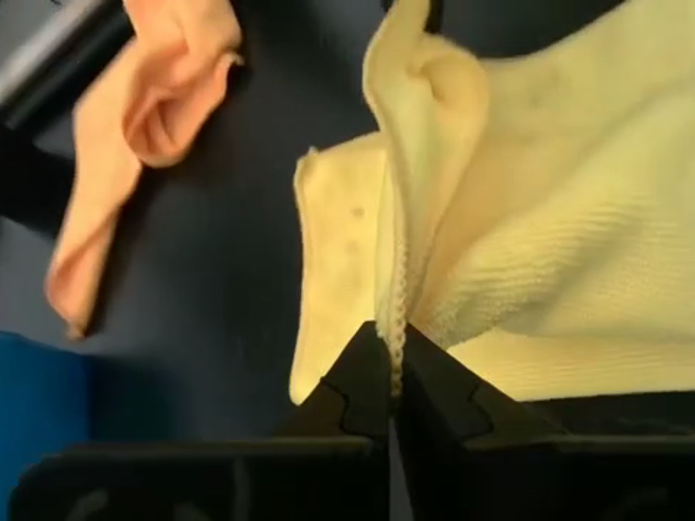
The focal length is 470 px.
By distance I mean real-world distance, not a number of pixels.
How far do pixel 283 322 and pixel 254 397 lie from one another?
0.149ft

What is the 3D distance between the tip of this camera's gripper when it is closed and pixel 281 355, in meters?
0.165

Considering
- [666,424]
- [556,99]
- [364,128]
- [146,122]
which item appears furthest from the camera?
[146,122]

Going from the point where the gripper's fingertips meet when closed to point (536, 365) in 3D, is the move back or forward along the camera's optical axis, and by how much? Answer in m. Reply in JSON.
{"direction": "forward", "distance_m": 0.077}

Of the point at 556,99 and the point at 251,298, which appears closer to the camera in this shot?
the point at 556,99

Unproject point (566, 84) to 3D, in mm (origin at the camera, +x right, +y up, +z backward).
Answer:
(100, 80, -212)

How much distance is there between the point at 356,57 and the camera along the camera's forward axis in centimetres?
30.6

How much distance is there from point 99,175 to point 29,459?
22.2cm

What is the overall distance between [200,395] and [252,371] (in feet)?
0.140

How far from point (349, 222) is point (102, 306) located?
22.9 centimetres

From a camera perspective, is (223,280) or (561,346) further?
(223,280)

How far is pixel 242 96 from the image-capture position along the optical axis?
0.355m

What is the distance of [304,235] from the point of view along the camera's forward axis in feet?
0.899

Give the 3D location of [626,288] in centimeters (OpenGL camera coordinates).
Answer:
(9.4, -1.0, -15.7)

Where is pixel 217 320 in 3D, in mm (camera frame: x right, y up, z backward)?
(-83, -38, -298)

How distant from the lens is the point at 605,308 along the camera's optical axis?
0.521 feet

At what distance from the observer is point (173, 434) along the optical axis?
11.36 inches

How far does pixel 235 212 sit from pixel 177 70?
0.133 meters

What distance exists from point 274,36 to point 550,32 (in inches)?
8.10

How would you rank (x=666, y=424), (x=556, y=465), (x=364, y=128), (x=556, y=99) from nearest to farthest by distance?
(x=556, y=465)
(x=666, y=424)
(x=556, y=99)
(x=364, y=128)

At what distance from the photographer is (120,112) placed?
1.160ft

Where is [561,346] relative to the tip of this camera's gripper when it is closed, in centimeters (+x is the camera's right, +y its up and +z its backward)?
(7.5, -1.4, -7.4)

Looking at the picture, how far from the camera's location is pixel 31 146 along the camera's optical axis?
485 millimetres

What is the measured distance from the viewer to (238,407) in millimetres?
268

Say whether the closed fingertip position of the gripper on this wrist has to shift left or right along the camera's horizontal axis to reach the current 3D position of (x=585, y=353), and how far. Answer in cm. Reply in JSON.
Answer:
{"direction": "right", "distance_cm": 8.2}

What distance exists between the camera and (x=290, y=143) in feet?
1.025
